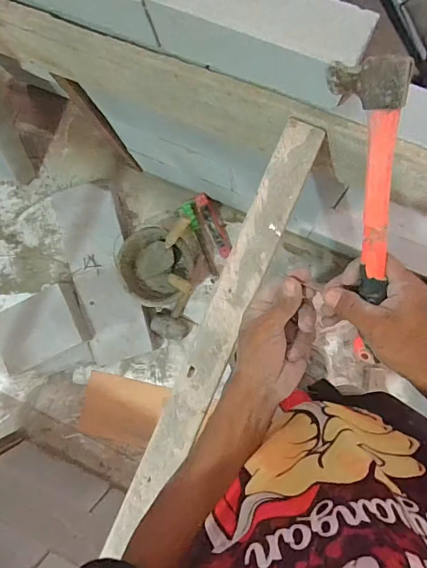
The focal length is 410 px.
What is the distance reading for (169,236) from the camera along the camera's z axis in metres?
1.214

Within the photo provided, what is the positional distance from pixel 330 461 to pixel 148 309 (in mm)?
1093

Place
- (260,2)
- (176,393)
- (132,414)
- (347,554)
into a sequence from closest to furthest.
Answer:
(347,554), (260,2), (176,393), (132,414)

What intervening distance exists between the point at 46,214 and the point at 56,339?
448 millimetres

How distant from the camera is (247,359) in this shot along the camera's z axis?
394mm

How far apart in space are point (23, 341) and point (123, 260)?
1.247 ft

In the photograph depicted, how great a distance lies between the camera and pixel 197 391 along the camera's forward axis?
56.2 centimetres

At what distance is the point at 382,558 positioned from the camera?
0.717ft

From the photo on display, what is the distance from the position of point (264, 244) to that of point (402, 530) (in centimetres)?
37.7

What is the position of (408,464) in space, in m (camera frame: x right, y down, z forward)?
(0.164, 0.152, 0.346)

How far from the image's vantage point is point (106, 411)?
1.375 m

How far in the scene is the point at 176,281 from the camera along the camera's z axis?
1.266 meters

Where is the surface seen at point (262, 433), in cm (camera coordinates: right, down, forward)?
(4.7, 14.6, 40.2)

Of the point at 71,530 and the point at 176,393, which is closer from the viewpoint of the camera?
the point at 176,393

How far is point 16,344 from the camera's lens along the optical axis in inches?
47.81

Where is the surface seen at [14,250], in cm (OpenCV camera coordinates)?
(-69.1, -11.7, 143.2)

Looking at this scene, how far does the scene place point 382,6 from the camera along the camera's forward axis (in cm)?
102.5

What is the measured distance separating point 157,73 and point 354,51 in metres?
0.293

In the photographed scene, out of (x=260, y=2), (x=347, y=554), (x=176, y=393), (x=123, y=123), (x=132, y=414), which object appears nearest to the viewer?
(x=347, y=554)

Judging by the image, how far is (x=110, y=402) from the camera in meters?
1.376

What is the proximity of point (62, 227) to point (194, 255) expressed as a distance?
18.03 inches

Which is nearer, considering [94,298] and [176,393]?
[176,393]
